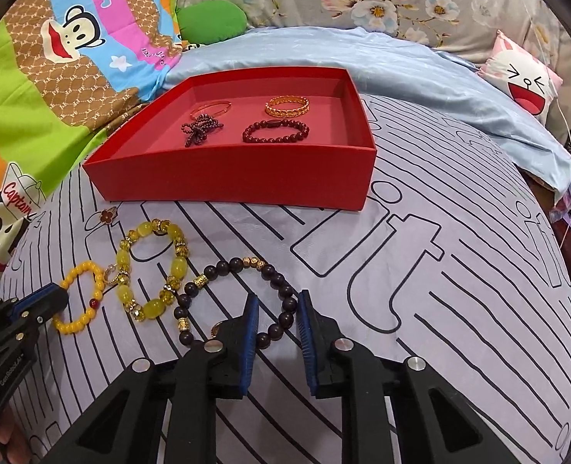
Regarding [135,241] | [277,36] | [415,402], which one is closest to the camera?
[415,402]

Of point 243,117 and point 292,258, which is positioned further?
point 243,117

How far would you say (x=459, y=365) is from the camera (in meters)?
0.09

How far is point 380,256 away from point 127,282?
0.17 metres

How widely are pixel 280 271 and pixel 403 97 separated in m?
0.43

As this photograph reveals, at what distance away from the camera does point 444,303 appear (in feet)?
0.38

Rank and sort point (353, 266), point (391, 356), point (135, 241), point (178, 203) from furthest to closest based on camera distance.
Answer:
point (178, 203) > point (135, 241) > point (353, 266) > point (391, 356)

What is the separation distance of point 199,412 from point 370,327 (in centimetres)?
9.5

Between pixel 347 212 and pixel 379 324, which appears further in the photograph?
pixel 347 212

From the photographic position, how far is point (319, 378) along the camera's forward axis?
0.06 m

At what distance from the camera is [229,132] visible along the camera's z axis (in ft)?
0.81

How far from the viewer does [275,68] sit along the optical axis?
0.28 m

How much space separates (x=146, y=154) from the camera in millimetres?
140

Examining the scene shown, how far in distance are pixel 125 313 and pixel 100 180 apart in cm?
12.6

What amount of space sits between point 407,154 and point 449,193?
0.200 feet

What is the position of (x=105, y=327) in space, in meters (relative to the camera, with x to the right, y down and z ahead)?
(-0.118, 0.062, 0.116)

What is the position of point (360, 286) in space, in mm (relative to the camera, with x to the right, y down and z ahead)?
(43, 31, 129)

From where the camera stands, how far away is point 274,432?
0.272ft

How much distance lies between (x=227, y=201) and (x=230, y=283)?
65 millimetres

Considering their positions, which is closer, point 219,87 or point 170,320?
point 170,320

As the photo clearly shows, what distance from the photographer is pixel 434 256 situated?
0.14 meters

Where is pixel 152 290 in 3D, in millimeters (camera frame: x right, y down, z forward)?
(-85, 37, 133)

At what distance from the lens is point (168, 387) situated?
0.06 m
